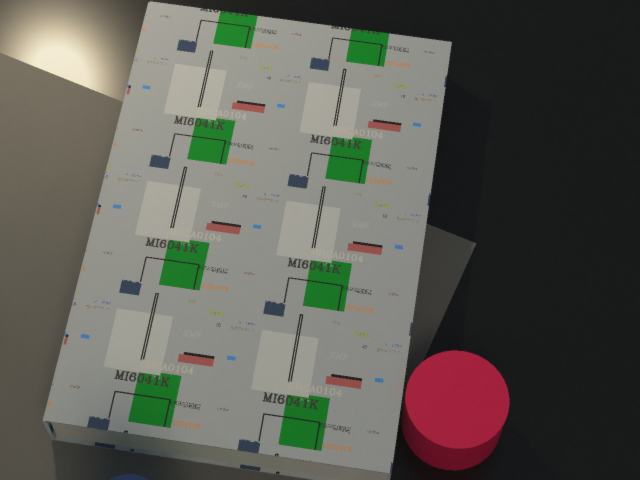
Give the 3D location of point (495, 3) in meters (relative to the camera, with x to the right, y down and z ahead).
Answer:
(0.101, -0.136, 0.855)

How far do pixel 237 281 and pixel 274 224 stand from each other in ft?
0.121

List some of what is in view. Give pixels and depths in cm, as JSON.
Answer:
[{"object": "cylinder", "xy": [454, 410], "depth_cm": 70.9}]

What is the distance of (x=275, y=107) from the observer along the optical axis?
788 millimetres

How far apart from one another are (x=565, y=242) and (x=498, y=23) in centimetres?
14.2

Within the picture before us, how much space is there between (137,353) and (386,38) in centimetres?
22.3

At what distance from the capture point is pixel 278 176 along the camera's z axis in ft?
2.524

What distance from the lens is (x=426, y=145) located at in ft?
2.553

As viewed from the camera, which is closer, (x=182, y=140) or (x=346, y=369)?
(x=346, y=369)

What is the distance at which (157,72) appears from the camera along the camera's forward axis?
2.615 ft

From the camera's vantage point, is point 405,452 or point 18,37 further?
point 18,37

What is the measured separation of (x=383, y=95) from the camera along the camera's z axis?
792mm

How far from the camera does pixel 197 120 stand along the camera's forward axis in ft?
2.572

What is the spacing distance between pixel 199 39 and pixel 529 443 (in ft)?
0.915

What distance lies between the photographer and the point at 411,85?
795mm

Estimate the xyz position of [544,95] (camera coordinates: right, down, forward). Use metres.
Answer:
(0.125, -0.081, 0.828)

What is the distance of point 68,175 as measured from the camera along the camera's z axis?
31.56 inches

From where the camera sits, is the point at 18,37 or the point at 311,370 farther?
the point at 18,37
